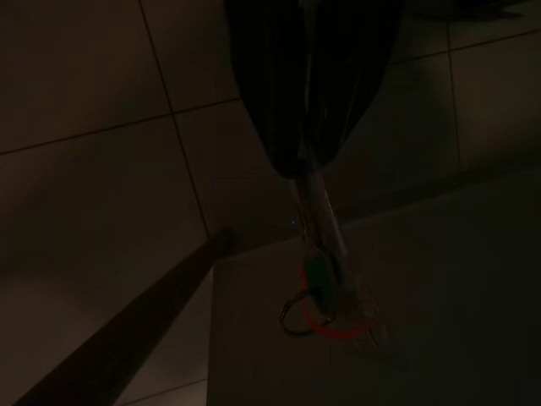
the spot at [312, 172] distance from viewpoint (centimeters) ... 9.5
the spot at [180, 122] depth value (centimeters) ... 62.6
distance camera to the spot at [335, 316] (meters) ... 0.103
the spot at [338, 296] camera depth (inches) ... 3.9
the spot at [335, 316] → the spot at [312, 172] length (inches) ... 1.8
